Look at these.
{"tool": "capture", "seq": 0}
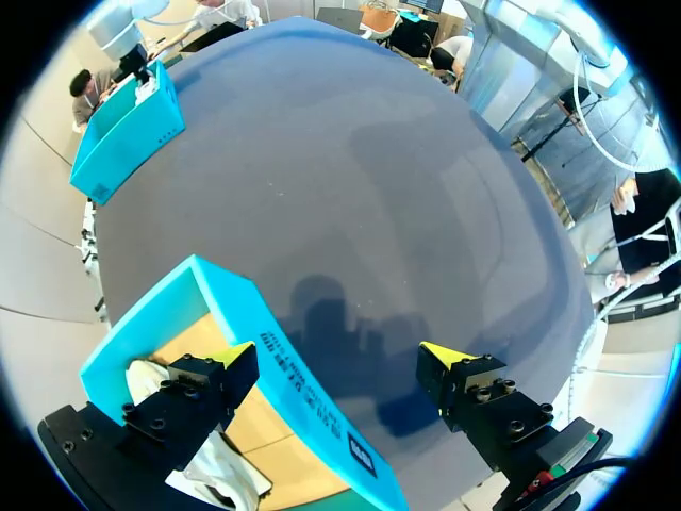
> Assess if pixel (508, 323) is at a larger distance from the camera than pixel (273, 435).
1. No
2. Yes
2.
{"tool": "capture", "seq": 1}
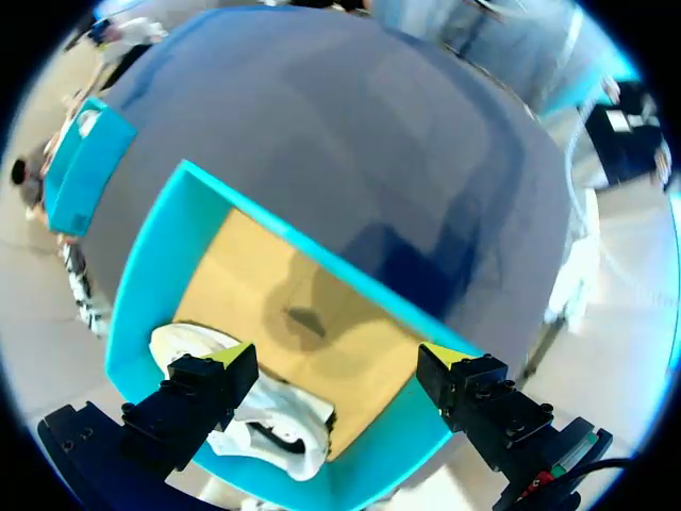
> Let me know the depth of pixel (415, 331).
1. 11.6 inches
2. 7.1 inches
1.
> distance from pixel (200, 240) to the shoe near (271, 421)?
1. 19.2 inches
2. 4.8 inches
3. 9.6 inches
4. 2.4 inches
3.
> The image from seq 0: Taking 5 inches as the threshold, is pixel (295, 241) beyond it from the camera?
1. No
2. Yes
2.
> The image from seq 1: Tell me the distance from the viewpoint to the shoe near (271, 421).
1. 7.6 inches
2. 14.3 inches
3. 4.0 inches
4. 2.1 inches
1.
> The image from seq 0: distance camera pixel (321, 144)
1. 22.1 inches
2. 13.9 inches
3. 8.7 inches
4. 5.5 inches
2.
